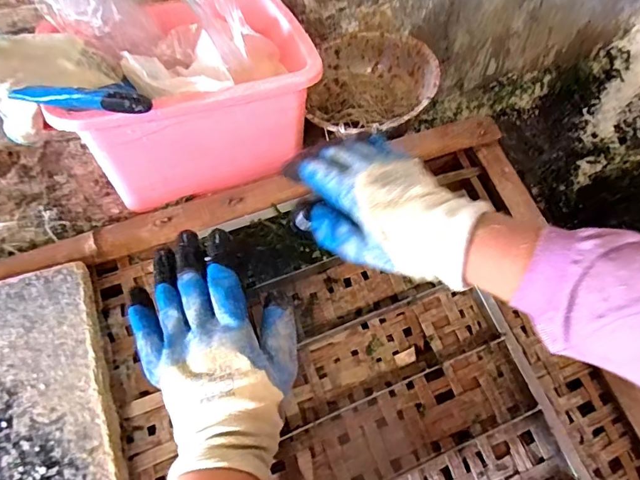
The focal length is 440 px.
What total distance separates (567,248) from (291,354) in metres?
0.224

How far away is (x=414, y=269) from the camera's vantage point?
323mm

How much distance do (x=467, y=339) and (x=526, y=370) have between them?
0.187 ft

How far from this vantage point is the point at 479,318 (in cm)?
41.0

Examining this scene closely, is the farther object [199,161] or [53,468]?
[199,161]

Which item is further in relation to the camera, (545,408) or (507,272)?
(545,408)

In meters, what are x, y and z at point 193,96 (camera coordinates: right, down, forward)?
(-0.118, -0.136, 0.432)

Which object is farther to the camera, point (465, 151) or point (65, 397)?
point (465, 151)

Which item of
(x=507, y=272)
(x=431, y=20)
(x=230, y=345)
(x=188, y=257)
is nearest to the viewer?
(x=507, y=272)

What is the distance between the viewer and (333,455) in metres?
0.368

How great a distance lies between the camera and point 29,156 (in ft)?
2.037

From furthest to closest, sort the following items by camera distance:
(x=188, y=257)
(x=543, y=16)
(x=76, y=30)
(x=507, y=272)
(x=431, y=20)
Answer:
(x=543, y=16) > (x=431, y=20) > (x=76, y=30) > (x=188, y=257) > (x=507, y=272)

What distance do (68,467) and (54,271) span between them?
16.0 centimetres

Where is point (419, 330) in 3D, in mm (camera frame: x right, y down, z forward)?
(95, 85, 411)

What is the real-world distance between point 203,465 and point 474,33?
2.485 feet

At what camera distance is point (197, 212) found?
0.449 metres

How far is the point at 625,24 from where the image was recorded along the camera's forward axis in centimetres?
87.8

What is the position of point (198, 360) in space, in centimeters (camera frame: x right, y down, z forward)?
(-8.6, 8.7, 32.7)

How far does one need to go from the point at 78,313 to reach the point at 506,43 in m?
0.800

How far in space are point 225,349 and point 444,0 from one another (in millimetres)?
634

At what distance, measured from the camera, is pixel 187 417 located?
32.5 cm

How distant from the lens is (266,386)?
12.85 inches

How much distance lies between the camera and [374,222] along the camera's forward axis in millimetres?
321
